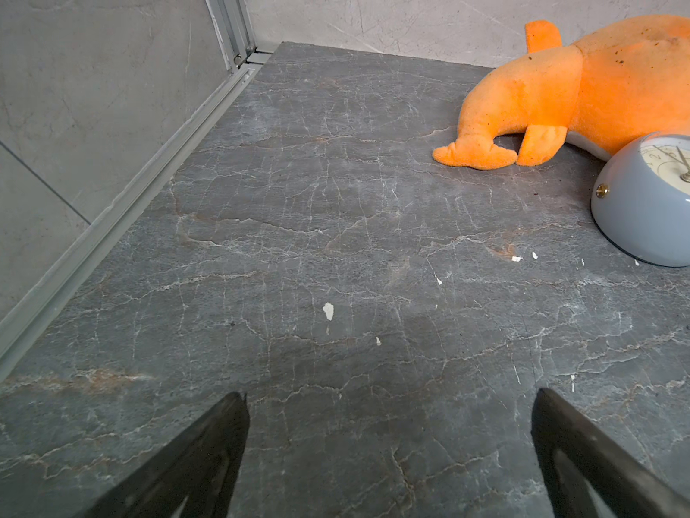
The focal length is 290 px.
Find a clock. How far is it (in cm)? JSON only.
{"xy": [679, 201], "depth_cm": 17.3}
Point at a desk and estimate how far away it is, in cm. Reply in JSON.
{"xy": [334, 224], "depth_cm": 21.0}
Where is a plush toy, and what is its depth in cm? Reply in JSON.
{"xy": [603, 85], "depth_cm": 22.0}
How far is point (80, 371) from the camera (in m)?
0.146
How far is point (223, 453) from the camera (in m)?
0.083
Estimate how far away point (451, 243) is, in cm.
20.6
